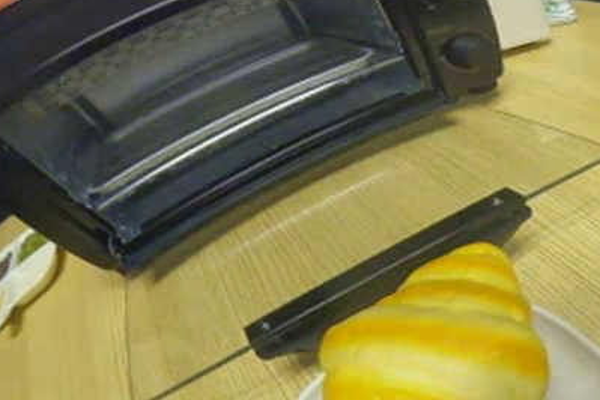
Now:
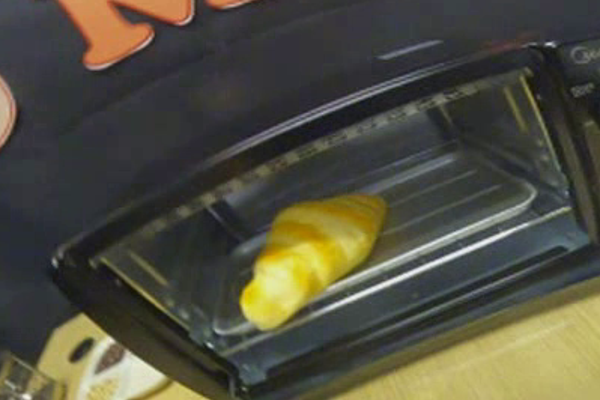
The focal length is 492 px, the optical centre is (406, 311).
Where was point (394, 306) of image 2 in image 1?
[254, 150]
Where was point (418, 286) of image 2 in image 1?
[275, 132]
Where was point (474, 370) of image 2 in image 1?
[331, 198]
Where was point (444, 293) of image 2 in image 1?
[298, 138]
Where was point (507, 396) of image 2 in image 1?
[363, 211]
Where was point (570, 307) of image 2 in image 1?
[416, 141]
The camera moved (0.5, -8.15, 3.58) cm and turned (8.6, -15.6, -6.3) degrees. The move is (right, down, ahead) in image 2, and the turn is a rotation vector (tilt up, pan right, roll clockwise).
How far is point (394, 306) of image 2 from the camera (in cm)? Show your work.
In image 1: (254, 150)
Lens distortion: too large to triangulate
Depth ~ 32.4 cm
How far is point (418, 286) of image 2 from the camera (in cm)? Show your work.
In image 1: (275, 132)
Lens distortion: too large to triangulate
Depth ~ 32.0 cm
